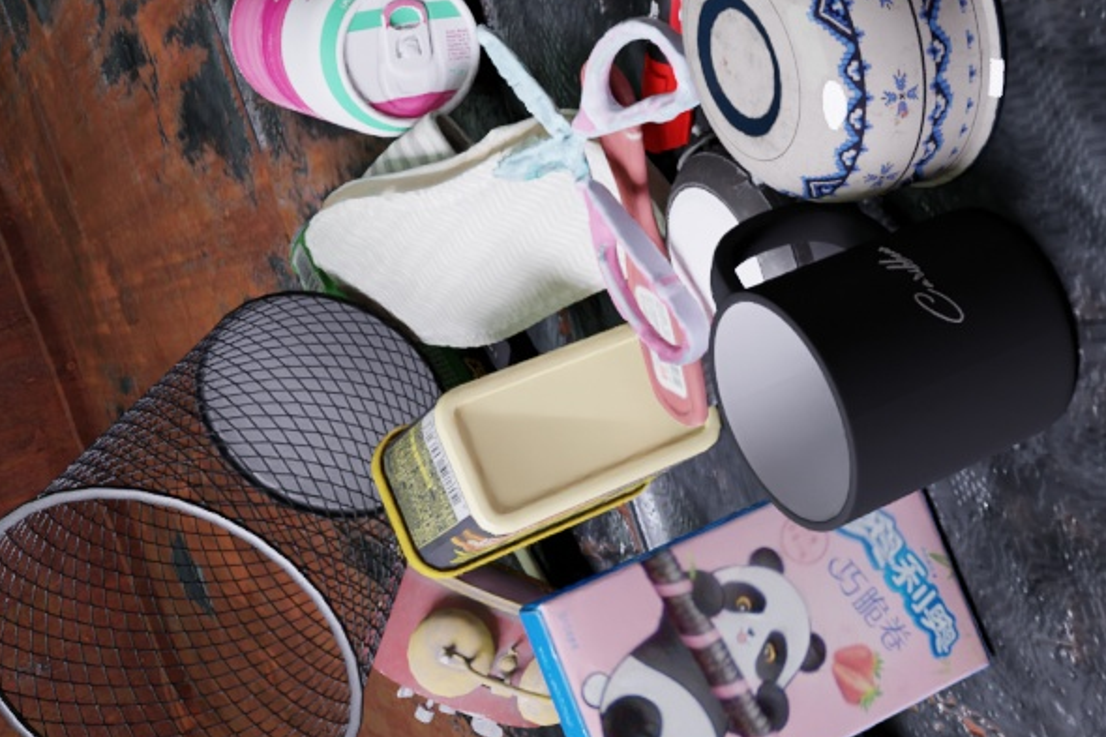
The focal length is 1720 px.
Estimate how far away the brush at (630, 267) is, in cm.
70.1
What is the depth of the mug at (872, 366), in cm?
55.4
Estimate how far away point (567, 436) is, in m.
0.741
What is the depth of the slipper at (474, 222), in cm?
82.0
